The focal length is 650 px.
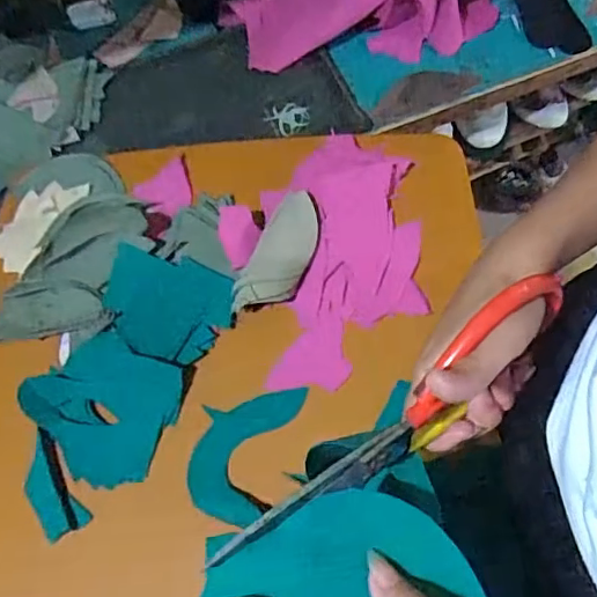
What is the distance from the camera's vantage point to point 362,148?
0.658 meters

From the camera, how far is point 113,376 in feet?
1.947

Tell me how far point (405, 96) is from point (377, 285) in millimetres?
381

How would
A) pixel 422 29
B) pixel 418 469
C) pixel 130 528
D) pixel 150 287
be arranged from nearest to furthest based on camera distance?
pixel 418 469 < pixel 130 528 < pixel 150 287 < pixel 422 29

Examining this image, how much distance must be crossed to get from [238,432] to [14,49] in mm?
650

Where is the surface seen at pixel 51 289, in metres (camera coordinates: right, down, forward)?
(-0.212, -0.009, 0.639)

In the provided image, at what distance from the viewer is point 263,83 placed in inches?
35.37

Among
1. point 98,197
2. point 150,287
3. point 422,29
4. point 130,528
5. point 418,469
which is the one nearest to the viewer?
point 418,469

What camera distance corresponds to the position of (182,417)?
0.581 metres

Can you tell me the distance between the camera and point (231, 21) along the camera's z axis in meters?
0.966

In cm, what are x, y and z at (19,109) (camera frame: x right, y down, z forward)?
(-34.0, -24.1, 90.0)

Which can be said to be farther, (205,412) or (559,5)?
(559,5)

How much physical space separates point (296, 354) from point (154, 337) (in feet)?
0.400

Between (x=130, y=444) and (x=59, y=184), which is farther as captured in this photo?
(x=59, y=184)

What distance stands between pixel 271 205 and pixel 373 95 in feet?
0.974

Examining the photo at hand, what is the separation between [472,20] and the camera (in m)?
0.882

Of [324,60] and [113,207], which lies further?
[324,60]

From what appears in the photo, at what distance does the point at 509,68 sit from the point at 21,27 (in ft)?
2.322

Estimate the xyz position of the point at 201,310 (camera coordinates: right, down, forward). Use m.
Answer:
(-0.079, 0.010, 0.605)

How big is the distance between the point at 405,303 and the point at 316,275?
0.089m

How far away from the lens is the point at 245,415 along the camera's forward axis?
1.849ft

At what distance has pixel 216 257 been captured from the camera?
629 millimetres

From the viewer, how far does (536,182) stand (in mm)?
1498
